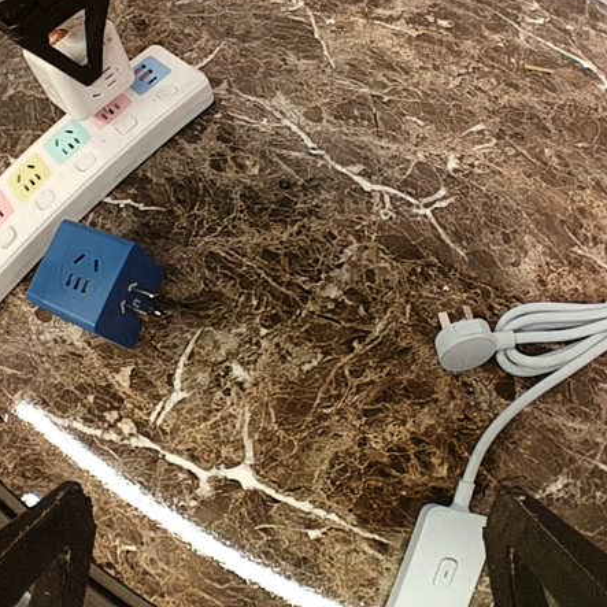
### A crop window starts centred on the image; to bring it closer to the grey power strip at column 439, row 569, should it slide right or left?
Right

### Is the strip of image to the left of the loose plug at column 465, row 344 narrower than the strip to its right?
No

